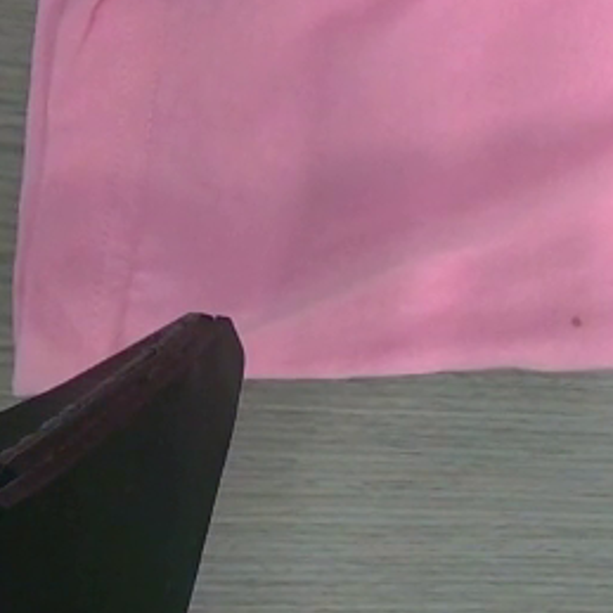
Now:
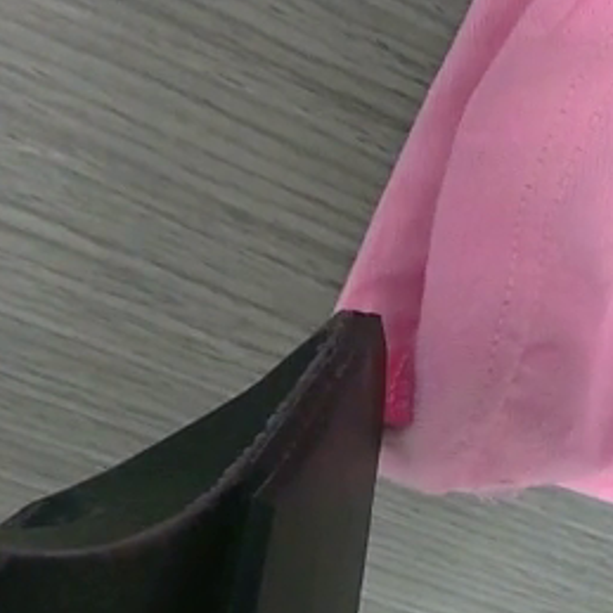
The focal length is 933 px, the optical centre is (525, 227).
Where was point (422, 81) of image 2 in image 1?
[20, 112]
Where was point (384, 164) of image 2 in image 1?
[16, 180]
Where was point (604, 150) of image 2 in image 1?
[165, 115]
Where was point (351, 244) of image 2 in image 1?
[11, 246]
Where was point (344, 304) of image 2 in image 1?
[21, 290]
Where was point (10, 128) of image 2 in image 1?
out of view
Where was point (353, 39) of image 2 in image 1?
out of view
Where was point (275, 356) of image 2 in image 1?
out of view
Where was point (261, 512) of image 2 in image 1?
on the gripper
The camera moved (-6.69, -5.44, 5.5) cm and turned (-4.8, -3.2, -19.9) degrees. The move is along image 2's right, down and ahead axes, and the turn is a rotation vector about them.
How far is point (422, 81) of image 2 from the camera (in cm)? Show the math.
In image 1: (20, 112)
Lens distortion: small
Corrected for the turn = (20, 112) rotated by (4.8, 3.2, 19.9) degrees = (156, -119)
Disparity in x = 156 − 422 = -266 px
Pixels from centre = 156 − 525 = -369 px
Depth = (focal length × move right − pixels from centre × move ahead) / disparity = (933 × (-6.69) − (-369) × 5.5) / (-266) = (-6241.77 − (-2029.5)) / (-266) = -4212.27 / (-266) = 15.8 cm
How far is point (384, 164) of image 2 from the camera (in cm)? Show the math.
In image 1: (16, 180)
Lens distortion: small
Corrected for the turn = (16, 180) rotated by (4.8, 3.2, 19.9) degrees = (132, -55)
Disparity in x = 132 − 384 = -252 px
Pixels from centre = 132 − 525 = -393 px
Depth = (focal length × move right − pixels from centre × move ahead) / disparity = (933 × (-6.69) − (-393) × 5.5) / (-252) = (-6241.77 − (-2161.5)) / (-252) = -4080.27 / (-252) = 16.2 cm
